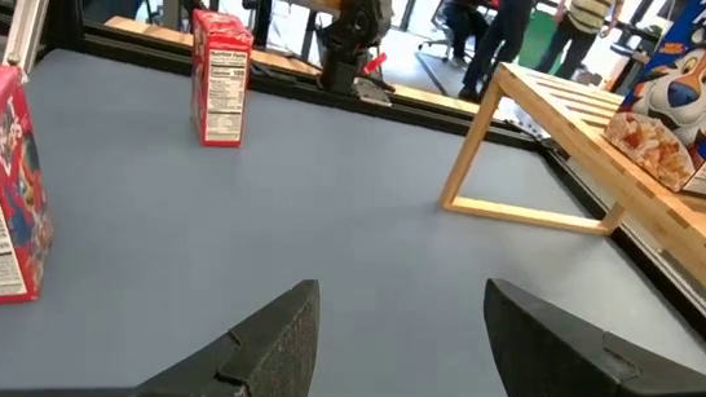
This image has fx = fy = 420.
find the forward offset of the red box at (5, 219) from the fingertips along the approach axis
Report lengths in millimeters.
110
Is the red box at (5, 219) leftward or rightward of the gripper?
left
